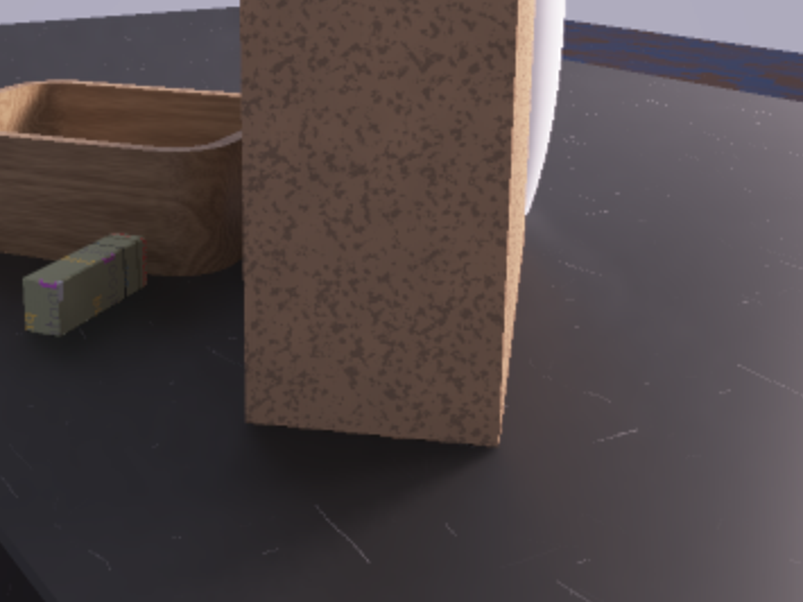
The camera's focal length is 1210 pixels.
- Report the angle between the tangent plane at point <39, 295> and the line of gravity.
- 0°
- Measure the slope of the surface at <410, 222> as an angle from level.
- 90°
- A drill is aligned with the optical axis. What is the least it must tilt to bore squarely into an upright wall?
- 20°
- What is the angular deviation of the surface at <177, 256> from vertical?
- 0°
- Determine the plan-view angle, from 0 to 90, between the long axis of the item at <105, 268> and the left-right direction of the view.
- 71°
